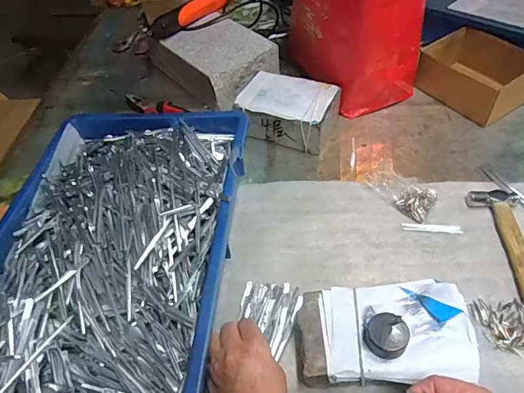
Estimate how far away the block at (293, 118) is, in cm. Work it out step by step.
Edges: (237, 95), (335, 122)
True size: about 16.4 cm
Apparent size = sqrt((335 - 237)^2 + (122 - 95)^2) = 102 px
Focal length: about 410 px
Distance = focal length * true size / apparent size = 410 * 16.4 / 102 = 65.9 cm
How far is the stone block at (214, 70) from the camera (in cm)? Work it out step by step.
Edges: (151, 61), (279, 61)
True size: about 24.2 cm
Apparent size = 279 - 151 = 128 px
Distance = focal length * true size / apparent size = 410 * 24.2 / 128 = 77.5 cm
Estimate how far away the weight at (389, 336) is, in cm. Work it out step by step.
Edges: (386, 312), (386, 359)
True size: about 4.6 cm
Apparent size = 359 - 312 = 47 px
Distance = focal length * true size / apparent size = 410 * 4.6 / 47 = 40.1 cm
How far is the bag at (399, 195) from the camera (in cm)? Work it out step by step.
Edges: (367, 172), (429, 212)
True size: about 10.1 cm
Apparent size = sqrt((429 - 367)^2 + (212 - 172)^2) = 74 px
Distance = focal length * true size / apparent size = 410 * 10.1 / 74 = 56.0 cm
